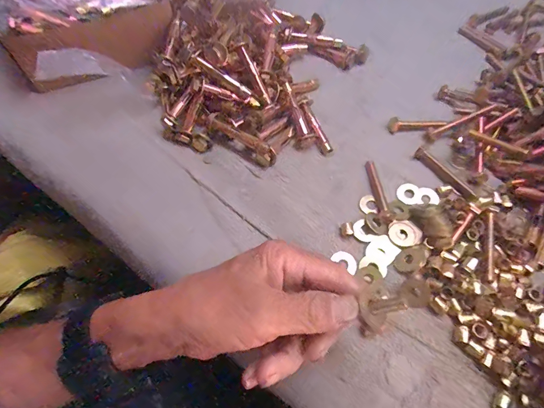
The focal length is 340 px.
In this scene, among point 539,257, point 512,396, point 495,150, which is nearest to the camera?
point 512,396

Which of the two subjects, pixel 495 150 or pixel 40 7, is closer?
pixel 40 7

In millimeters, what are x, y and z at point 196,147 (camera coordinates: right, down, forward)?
(-69, -51, 310)

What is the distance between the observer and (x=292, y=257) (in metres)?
0.20

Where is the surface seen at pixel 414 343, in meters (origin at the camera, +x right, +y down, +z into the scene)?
(0.098, 0.095, 0.233)

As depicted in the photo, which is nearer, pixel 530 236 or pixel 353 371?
pixel 353 371

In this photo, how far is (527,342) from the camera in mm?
222

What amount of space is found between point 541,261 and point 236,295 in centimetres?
23.8

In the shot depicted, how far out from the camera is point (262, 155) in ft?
0.99

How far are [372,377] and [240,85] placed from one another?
0.26 metres

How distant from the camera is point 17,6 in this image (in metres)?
0.27

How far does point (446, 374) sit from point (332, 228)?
0.414ft

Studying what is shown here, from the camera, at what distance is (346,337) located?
23.7cm

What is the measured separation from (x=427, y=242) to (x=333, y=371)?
0.400 ft

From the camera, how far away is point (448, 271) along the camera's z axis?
24.7 centimetres

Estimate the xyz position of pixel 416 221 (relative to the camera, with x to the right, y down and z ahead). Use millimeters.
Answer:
(119, 14, 279)

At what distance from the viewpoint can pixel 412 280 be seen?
0.815 feet

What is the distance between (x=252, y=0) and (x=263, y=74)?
0.12m

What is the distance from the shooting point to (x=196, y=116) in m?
0.31

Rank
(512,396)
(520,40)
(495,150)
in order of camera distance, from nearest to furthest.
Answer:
(512,396) < (495,150) < (520,40)

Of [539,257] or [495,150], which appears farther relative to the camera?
[495,150]

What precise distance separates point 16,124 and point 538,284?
0.45m

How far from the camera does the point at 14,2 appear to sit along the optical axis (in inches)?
10.80
